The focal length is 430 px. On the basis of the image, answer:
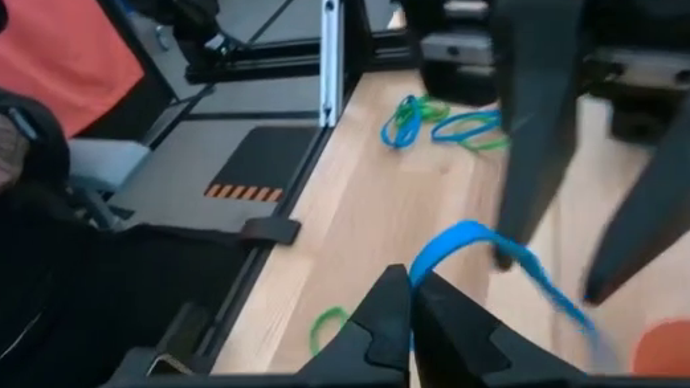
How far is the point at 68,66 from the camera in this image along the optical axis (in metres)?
1.991

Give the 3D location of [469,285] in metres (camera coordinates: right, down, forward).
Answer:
(0.088, 0.065, 0.296)

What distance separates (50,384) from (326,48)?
56.5 centimetres

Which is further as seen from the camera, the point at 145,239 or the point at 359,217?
the point at 145,239

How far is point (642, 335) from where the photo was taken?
0.603 feet

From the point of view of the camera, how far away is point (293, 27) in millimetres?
2914

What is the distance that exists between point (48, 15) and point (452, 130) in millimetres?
2148

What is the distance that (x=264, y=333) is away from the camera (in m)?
0.316

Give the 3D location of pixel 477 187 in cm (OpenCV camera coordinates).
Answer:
(11.3, -0.5, 36.0)

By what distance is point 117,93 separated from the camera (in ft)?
7.271

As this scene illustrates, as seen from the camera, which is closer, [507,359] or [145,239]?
[507,359]

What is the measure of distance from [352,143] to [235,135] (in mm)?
1760

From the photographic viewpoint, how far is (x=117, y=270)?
0.687 meters

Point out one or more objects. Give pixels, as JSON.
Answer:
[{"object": "hanging band", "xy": [514, 249]}]

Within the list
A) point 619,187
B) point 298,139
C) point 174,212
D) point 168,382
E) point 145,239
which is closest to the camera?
point 168,382

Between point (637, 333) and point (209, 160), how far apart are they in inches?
76.59

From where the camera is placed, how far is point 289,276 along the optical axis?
34.8cm

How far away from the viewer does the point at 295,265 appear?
1.162 feet
